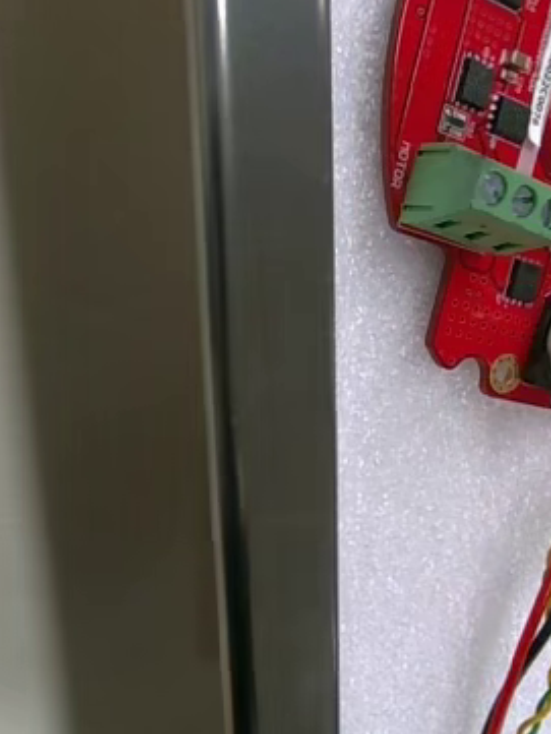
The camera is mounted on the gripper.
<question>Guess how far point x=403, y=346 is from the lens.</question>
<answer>12.7 centimetres or so.</answer>
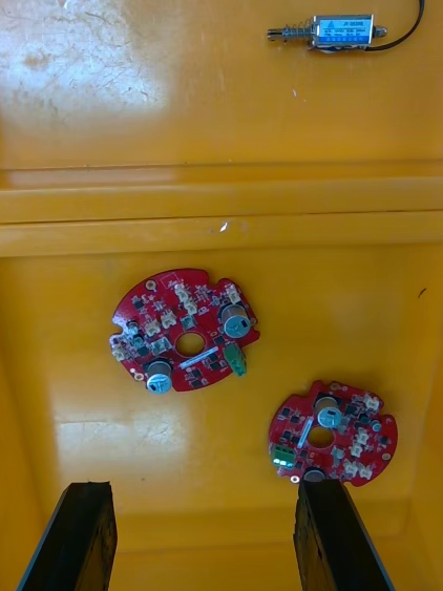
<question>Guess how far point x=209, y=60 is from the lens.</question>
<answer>22.1 centimetres or so.</answer>
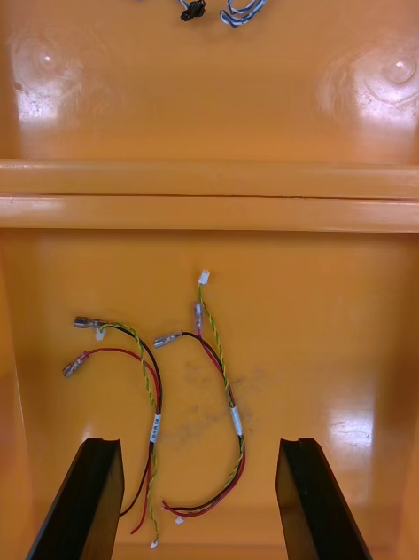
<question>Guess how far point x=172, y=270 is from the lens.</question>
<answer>23.2 centimetres or so.</answer>
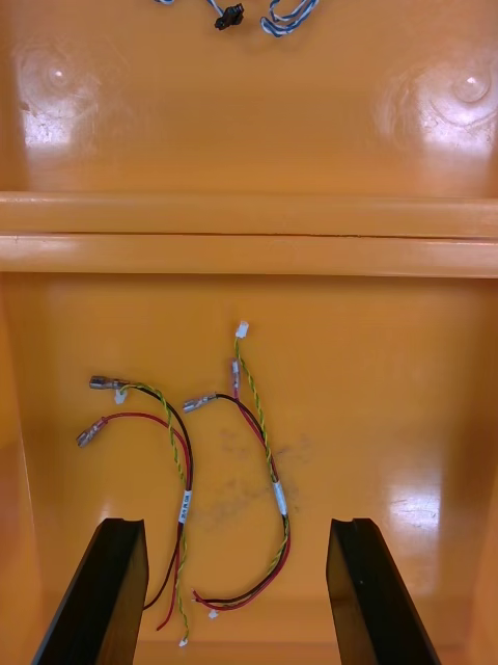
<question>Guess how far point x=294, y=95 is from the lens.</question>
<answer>20.4 centimetres or so.</answer>
